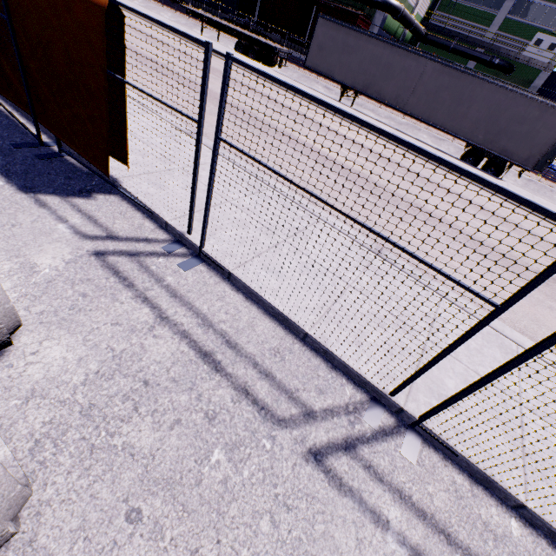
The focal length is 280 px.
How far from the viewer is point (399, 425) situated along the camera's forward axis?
9.50 ft

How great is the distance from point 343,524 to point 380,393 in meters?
1.22

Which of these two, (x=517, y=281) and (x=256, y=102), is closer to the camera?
(x=517, y=281)

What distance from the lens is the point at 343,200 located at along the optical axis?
23.1 ft

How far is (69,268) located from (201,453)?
2.44 m

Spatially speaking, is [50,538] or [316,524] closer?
[50,538]

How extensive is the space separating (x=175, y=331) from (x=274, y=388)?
3.88ft

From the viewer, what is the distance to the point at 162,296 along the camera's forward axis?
3.18m

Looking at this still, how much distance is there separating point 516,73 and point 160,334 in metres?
51.3

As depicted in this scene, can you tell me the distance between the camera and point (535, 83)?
111ft

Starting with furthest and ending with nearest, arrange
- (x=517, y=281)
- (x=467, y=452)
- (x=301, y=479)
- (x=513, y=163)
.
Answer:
(x=513, y=163) → (x=517, y=281) → (x=467, y=452) → (x=301, y=479)

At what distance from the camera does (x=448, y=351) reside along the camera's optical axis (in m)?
2.37

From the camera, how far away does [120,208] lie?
13.3 feet

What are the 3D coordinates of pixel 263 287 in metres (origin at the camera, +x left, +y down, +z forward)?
(0.18, 0.13, 3.55)

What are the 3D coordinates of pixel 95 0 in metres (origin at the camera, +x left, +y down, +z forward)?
(1.84, -2.81, 2.81)

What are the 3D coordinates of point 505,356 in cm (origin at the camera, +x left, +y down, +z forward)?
(-327, 113, 400)

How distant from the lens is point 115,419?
221 cm

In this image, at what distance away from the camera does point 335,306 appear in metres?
3.70

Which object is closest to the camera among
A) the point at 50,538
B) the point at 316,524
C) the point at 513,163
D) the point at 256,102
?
the point at 50,538

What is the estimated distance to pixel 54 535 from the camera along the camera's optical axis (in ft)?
5.55

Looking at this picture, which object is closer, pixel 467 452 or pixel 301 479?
pixel 301 479

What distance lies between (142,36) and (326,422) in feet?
67.3

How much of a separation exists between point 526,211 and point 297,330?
14.3m
